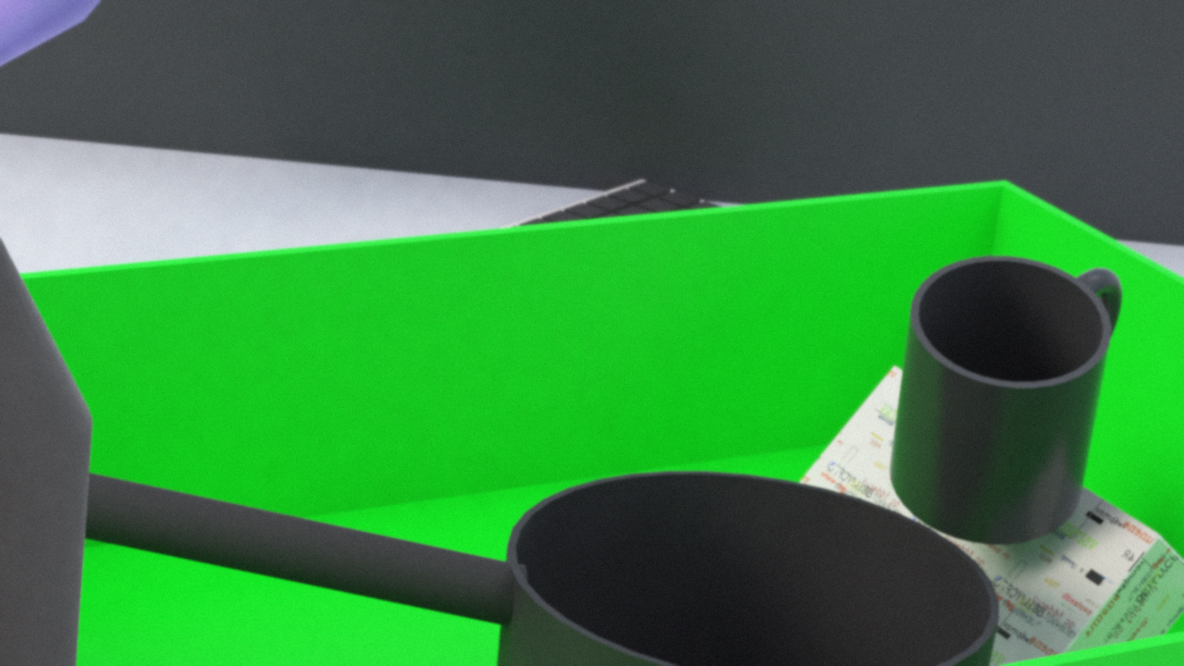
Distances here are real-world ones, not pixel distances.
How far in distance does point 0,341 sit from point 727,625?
0.470 metres

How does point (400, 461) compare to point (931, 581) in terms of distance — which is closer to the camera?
point (931, 581)

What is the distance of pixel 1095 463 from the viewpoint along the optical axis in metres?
1.514

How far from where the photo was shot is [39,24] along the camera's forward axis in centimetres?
151.3

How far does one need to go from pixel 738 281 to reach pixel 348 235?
316 millimetres

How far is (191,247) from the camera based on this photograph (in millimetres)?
1703

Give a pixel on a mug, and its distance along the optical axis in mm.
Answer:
(993, 430), 1245 mm

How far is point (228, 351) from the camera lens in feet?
4.487

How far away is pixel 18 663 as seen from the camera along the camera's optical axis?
893 mm

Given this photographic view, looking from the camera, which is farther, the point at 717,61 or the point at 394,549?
the point at 717,61

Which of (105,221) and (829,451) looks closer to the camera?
(829,451)

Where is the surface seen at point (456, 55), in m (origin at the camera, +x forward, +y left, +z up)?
(1.823, 0.071, 0.146)

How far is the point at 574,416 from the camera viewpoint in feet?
4.827

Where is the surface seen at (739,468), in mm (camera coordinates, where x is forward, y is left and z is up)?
(1516, -64, -59)

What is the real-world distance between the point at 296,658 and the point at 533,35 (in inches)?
23.49

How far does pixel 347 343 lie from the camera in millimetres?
1396

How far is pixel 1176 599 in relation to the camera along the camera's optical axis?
1.289 meters

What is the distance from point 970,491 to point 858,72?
602mm
